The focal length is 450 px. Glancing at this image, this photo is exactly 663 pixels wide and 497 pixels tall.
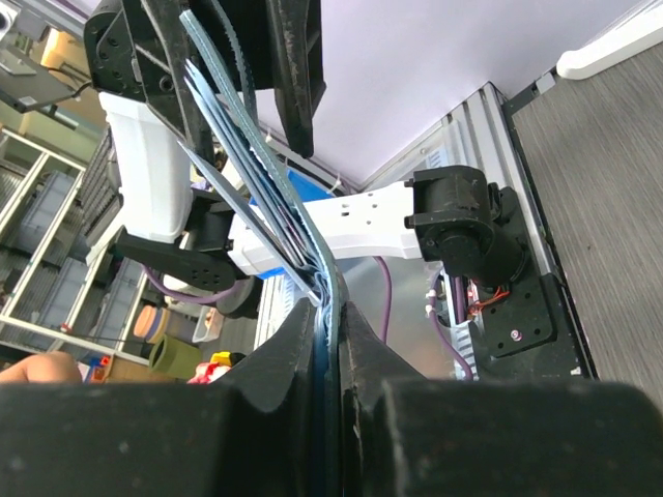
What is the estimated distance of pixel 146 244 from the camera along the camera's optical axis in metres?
0.441

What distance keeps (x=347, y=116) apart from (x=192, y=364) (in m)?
2.880

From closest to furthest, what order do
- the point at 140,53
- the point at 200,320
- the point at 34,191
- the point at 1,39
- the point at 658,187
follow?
the point at 140,53, the point at 658,187, the point at 1,39, the point at 200,320, the point at 34,191

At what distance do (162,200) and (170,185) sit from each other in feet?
0.064

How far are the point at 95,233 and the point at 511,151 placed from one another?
28.60 inches

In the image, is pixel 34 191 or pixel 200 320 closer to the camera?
pixel 200 320

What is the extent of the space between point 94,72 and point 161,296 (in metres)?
3.646

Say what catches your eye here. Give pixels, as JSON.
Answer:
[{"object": "thin blue sleeves", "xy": [247, 171]}]

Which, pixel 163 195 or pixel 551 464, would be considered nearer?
pixel 551 464

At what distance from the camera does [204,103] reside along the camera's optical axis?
0.442ft

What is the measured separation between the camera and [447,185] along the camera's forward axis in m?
0.403

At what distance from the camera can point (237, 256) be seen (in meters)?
0.458

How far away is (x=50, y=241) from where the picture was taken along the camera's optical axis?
3.539 meters

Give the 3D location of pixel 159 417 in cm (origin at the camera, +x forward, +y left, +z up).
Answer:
(3.2, 1.3, -1.2)

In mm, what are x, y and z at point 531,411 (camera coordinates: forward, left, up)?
(32, -15, -12)

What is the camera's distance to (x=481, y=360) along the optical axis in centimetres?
46.1

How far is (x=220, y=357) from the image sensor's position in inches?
93.48

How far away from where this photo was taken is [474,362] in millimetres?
464
